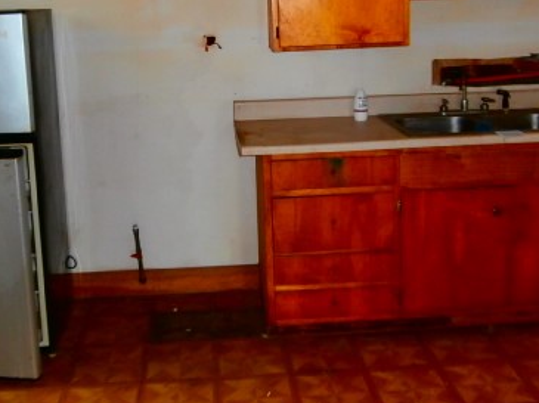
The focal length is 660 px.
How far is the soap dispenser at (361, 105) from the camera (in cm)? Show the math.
Opposite edges: (360, 88), (360, 122)
Actual size ~ 16.5 cm
Size in the image = 122 - 88 = 34 px
Distance from the camera = focal length * actual size / size in the image = 660 * 16.5 / 34 = 320.3 cm
